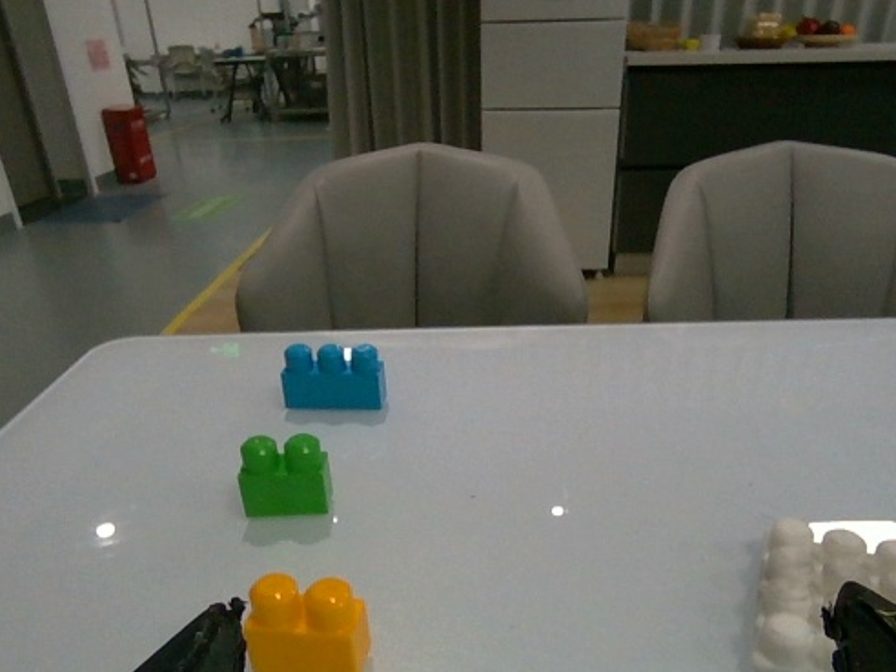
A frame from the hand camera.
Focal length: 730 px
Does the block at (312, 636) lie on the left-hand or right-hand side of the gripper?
Left
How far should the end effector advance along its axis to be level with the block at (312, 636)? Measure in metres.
Roughly 0.212m
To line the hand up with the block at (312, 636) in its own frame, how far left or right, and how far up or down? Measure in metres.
Left by 0.084m and down by 0.222m
